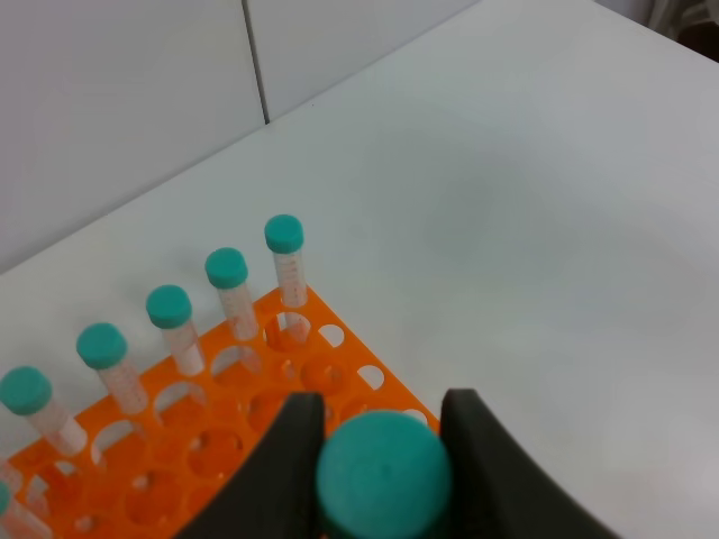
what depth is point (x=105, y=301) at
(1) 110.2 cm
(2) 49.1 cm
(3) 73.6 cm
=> (2)
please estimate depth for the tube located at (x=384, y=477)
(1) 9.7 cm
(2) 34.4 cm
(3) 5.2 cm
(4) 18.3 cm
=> (1)
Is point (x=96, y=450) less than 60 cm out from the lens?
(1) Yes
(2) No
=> (1)
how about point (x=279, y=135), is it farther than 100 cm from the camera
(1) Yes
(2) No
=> (2)
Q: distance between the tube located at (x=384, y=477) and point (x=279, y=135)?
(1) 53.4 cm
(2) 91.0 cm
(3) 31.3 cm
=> (1)
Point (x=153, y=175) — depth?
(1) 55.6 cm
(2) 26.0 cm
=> (1)
